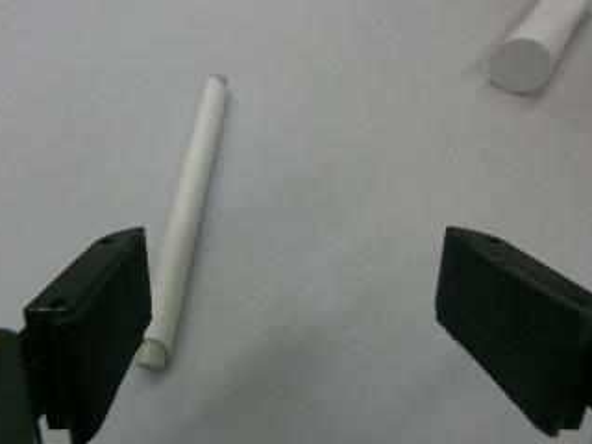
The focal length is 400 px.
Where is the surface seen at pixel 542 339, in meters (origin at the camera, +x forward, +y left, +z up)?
(0.071, -0.042, -0.020)

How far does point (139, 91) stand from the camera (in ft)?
0.72

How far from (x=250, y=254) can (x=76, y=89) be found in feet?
0.51

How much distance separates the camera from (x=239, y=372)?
13.8 cm

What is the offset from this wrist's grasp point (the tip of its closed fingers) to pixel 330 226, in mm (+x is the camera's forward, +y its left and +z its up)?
(55, -14, 6)

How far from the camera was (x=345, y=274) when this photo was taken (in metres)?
0.16

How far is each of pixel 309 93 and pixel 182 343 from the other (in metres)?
0.14

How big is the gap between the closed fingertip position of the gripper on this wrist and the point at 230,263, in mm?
54

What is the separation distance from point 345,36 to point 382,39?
21 millimetres

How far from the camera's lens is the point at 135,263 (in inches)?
3.41

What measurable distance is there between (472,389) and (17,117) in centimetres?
25.5

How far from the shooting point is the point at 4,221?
0.17 m

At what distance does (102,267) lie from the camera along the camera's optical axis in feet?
0.24

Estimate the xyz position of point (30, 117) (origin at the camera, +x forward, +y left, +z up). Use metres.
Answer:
(0.213, 0.150, 0.059)

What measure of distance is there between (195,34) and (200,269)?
6.55 inches

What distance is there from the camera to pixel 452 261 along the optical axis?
9.3cm

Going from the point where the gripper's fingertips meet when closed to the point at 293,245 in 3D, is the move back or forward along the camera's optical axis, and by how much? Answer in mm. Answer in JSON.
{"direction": "forward", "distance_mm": 51}

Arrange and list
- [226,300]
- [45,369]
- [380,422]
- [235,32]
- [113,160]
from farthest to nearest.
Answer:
1. [235,32]
2. [113,160]
3. [226,300]
4. [380,422]
5. [45,369]

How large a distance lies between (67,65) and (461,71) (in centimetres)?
23.0

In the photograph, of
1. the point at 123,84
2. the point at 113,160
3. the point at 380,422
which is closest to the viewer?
the point at 380,422

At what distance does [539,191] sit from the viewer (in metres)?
0.18

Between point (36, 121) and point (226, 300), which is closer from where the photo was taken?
point (226, 300)

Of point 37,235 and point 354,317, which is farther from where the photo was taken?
point 37,235

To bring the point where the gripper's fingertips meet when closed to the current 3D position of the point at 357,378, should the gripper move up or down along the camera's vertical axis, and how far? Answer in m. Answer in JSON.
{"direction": "down", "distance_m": 0.045}

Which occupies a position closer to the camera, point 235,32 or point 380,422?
point 380,422

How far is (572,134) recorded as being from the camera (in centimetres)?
19.3

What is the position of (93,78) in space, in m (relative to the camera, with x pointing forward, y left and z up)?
(0.229, 0.121, 0.086)
